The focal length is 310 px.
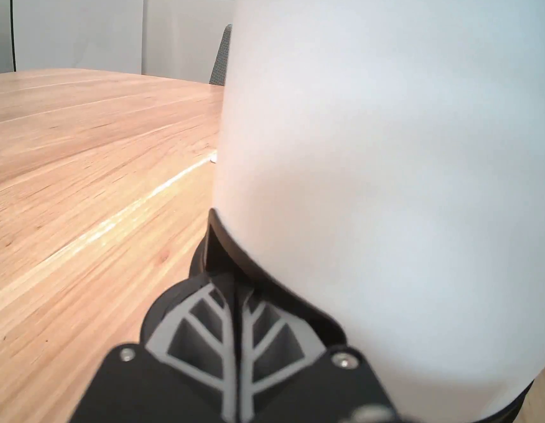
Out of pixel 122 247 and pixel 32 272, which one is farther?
pixel 122 247

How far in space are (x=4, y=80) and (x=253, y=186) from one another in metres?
0.809

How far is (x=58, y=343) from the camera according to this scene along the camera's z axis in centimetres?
10.3

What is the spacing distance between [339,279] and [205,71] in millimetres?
2897

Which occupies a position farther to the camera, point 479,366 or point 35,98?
point 35,98

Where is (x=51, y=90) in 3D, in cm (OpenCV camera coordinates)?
(-41.0, -22.8, 50.0)

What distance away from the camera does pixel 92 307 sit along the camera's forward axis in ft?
0.401

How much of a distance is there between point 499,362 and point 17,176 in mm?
294

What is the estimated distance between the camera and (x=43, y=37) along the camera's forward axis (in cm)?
159.0

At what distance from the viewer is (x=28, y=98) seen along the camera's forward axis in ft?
1.408

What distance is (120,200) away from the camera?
0.204m

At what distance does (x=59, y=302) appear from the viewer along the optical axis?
0.120 meters

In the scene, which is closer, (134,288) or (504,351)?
(504,351)

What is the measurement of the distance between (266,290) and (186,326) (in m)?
0.026

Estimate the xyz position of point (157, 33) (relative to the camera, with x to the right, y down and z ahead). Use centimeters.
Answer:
(-101.8, -162.2, 257.0)

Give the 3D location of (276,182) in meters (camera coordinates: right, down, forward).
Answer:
(0.001, -0.008, 0.083)

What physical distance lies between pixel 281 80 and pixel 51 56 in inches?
92.98

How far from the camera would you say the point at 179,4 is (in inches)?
95.41

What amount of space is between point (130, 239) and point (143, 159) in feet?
0.428

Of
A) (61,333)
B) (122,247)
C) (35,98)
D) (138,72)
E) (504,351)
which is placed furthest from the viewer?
(138,72)

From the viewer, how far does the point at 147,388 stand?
60mm

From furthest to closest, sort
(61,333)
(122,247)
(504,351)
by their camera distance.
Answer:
(122,247), (61,333), (504,351)

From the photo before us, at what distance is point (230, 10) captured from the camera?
92.84 inches
